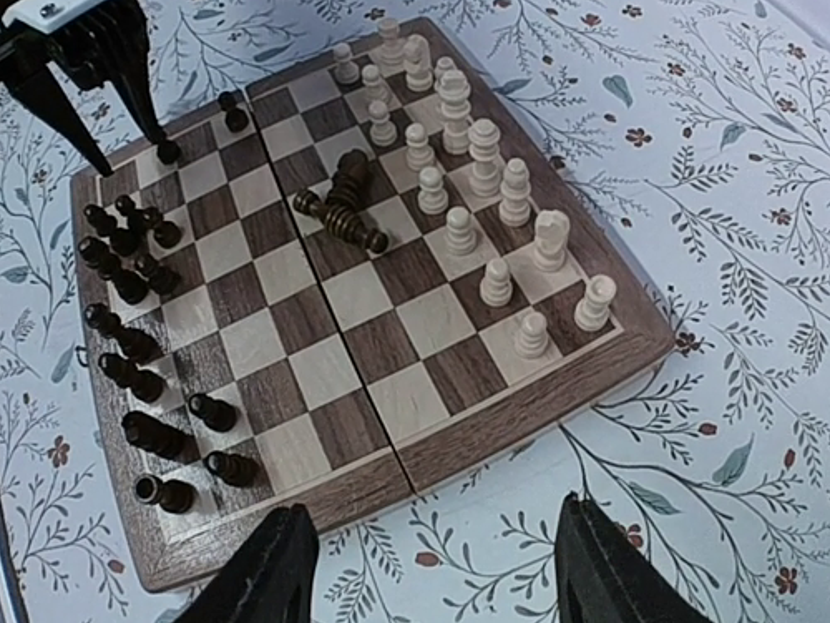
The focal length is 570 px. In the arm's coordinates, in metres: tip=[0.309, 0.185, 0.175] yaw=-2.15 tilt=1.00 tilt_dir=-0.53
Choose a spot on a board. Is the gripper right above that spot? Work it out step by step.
Board: pixel (367, 367)
Going straight down, the gripper lands at: (461, 545)
Offset right in the image ~ -0.040 m
Offset up in the image ~ 0.083 m
Image right, in the arm's axes = (cos(yaw), sin(yaw)) = (cos(-2.15), sin(-2.15)) = (-0.547, -0.837)
Image up, in the arm's axes = (-sin(yaw), cos(yaw)) = (0.837, -0.547)
Move = offset right * image right + offset up * image up = -0.040 * (-0.547, -0.837) + 0.083 * (0.837, -0.547) = (0.091, -0.012) m
New position = tip + move = (0.309, 0.185) + (0.091, -0.012) = (0.400, 0.173) m
Distance to move = sqrt(0.091**2 + (-0.012)**2) = 0.092 m
Lined up (within 0.02 m)? 0.092 >= 0.02, so no
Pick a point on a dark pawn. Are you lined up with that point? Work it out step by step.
Dark pawn: pixel (216, 414)
Going straight down, the gripper lands at: (461, 545)
Offset right in the image ~ -0.110 m
Offset up in the image ~ 0.056 m
Image right, in the arm's axes = (cos(yaw), sin(yaw)) = (cos(-2.15), sin(-2.15)) = (-0.547, -0.837)
Image up, in the arm's axes = (-sin(yaw), cos(yaw)) = (0.837, -0.547)
Move = offset right * image right + offset up * image up = -0.110 * (-0.547, -0.837) + 0.056 * (0.837, -0.547) = (0.107, 0.061) m
New position = tip + move = (0.309, 0.185) + (0.107, 0.061) = (0.416, 0.246) m
Distance to move = sqrt(0.107**2 + 0.061**2) = 0.123 m
Lined up (within 0.02 m)? 0.123 >= 0.02, so no
